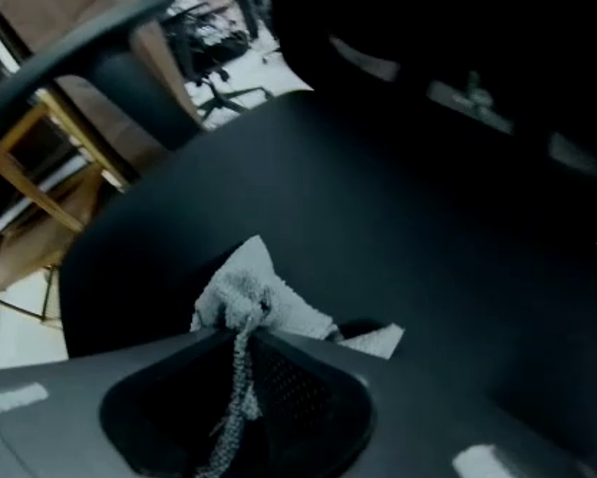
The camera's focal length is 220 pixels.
In the actual world, the surface at (339, 129) is how far from the surface at (226, 226)? -> 17.5 centimeters
the depth at the surface at (339, 129)? -> 24.6 centimeters
Where along the depth axis is the surface at (162, 81), counting from the camera? -> 39.2 centimeters
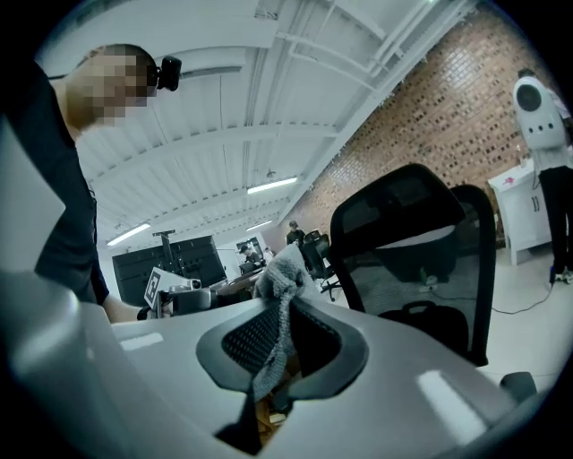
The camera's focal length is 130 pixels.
In the actual world, the cloth at (284, 269) is how far from the surface at (309, 153)? -> 340.7 centimeters
the depth at the cloth at (284, 269)? -> 11.2 centimeters
Where along the depth axis is the surface at (309, 182), counting from the camera? -> 358.6 centimeters
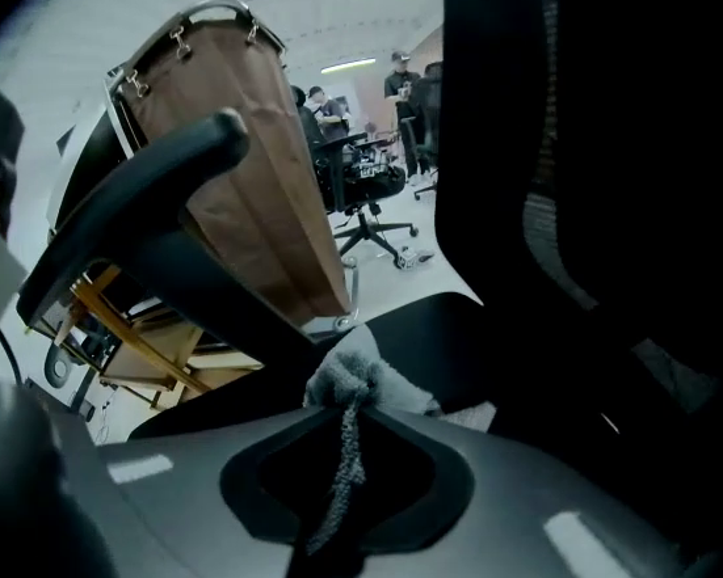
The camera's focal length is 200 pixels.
In the actual world, the surface at (389, 249) is how far from the brown sack at (260, 167)? -> 90.6 centimeters
the depth at the surface at (399, 244)? -> 136.3 centimeters
Where along the depth axis is the brown sack at (260, 167), counting from the camera? -> 36.5 centimeters
